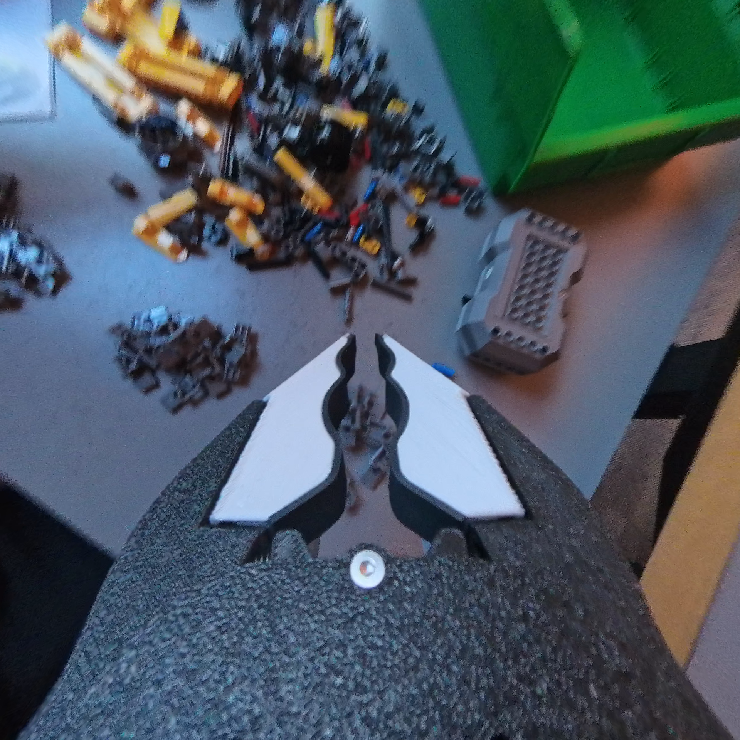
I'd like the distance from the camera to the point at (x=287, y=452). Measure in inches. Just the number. 3.1
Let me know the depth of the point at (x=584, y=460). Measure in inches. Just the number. 8.8
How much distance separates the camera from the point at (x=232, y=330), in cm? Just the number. 20.8
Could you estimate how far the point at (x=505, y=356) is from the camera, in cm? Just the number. 19.5
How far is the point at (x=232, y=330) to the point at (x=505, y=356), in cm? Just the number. 17.8
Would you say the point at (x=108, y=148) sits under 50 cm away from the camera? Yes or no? yes
